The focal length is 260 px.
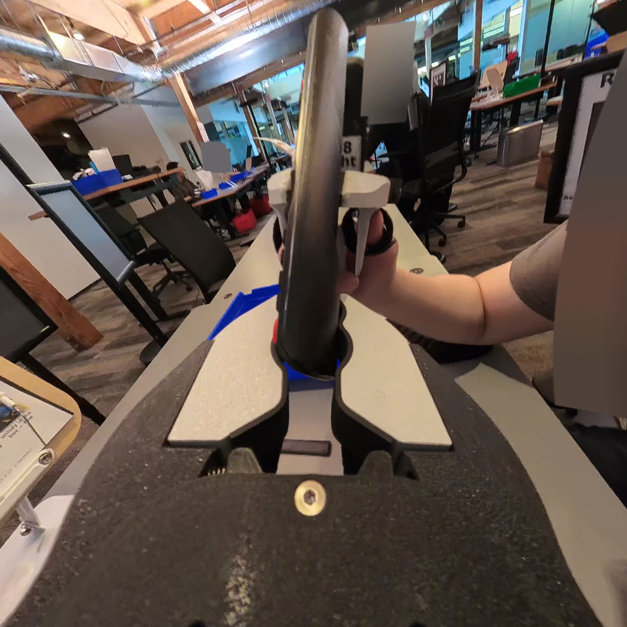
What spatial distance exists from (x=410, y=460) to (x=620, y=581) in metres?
0.32

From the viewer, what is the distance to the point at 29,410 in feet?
1.04

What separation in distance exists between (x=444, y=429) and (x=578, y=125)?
0.77 meters

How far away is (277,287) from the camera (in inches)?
23.38

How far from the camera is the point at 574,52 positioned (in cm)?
423.4

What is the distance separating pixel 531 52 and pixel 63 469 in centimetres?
818.9

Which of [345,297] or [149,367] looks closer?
[345,297]

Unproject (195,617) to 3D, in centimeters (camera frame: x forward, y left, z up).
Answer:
(3.7, 1.7, -4.2)

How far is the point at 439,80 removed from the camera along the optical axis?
86.39 inches

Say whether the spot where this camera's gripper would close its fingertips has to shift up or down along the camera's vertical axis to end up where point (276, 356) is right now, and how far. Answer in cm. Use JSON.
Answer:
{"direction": "down", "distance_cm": 2.3}

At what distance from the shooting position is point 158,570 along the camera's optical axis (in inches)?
1.59

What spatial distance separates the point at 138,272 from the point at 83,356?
2477 millimetres

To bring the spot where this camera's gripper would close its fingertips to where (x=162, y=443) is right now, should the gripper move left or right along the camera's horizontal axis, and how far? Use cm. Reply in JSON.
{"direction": "left", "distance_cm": 3.4}

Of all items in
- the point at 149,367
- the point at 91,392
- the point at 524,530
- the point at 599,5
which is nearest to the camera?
the point at 524,530

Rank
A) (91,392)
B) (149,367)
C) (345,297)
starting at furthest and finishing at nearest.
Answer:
(91,392)
(149,367)
(345,297)

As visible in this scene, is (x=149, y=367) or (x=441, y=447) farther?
(x=149, y=367)

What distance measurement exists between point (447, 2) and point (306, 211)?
7.83 meters

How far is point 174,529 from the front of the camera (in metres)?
0.04

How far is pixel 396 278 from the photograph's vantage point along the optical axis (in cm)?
30.6

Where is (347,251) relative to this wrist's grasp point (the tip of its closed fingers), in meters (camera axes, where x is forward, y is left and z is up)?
(0.067, -0.029, 0.042)

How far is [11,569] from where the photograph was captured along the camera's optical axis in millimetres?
340

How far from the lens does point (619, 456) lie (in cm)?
37.1

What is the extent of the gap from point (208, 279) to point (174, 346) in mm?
741

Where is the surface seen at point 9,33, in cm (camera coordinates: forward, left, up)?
(273.4, 316.1, 291.3)

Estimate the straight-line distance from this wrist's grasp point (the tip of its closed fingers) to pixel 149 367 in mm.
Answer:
671

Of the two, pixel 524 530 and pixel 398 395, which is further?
pixel 398 395

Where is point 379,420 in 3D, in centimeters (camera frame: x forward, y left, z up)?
(6.8, -1.7, -2.8)
